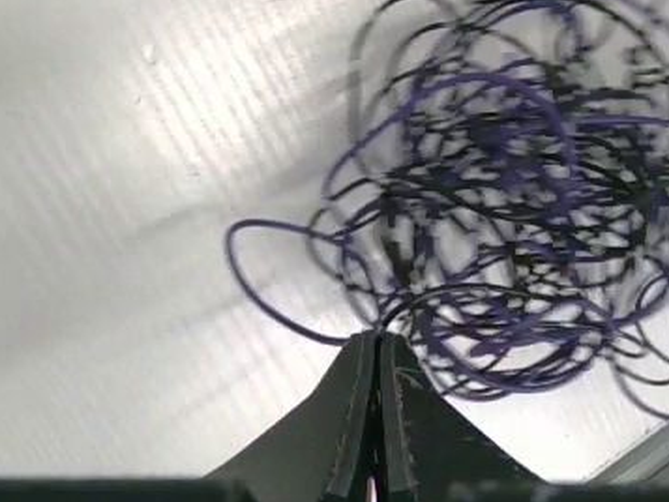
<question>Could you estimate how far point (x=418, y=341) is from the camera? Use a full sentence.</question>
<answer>The range from the camera to point (x=418, y=341) is 0.238 m.</answer>
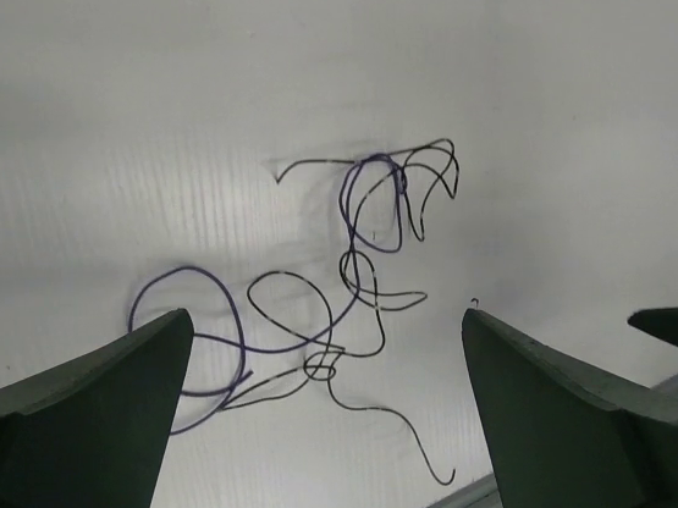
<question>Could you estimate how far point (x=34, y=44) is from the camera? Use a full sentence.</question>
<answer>The range from the camera to point (x=34, y=44) is 0.186 m.</answer>
